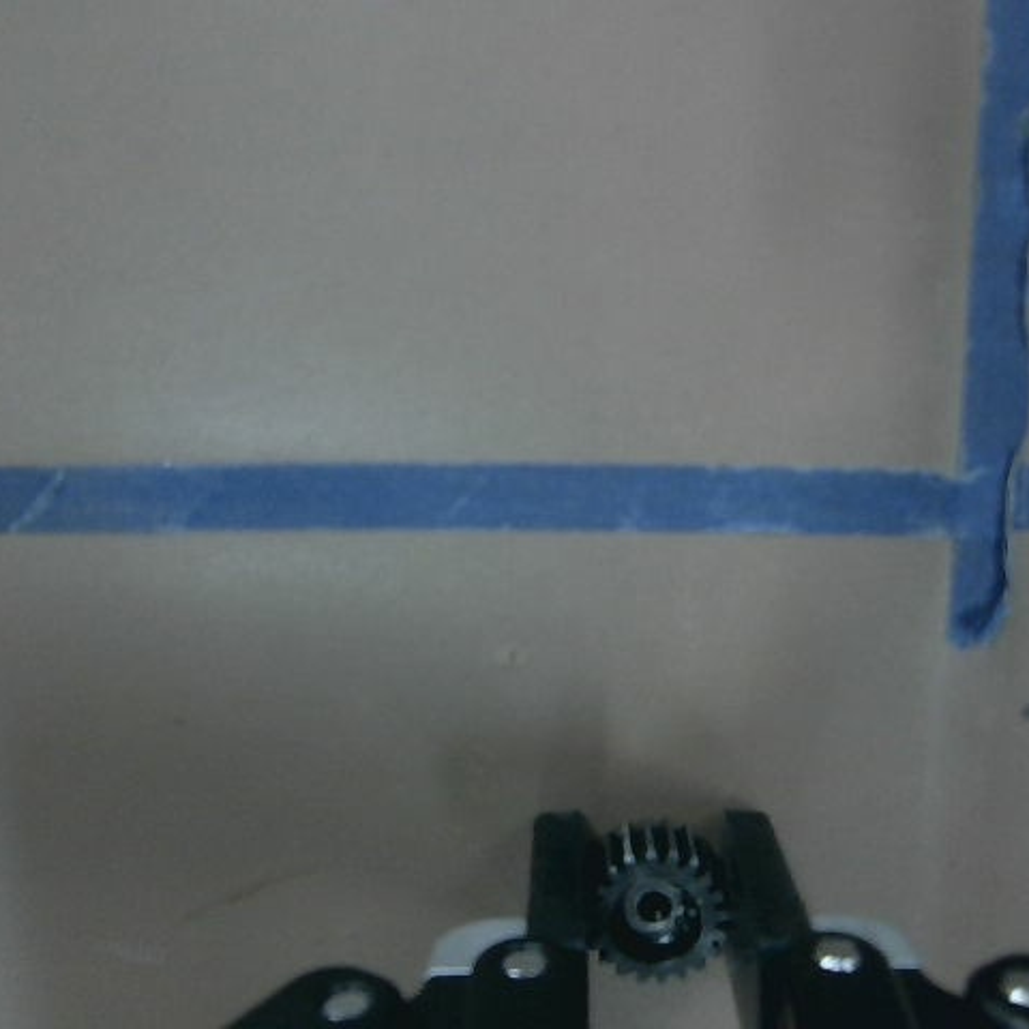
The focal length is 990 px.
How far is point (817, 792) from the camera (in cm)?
15.4
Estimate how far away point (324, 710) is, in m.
0.152
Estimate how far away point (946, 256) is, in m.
0.141
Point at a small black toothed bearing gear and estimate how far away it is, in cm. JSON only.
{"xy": [661, 895], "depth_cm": 13.5}
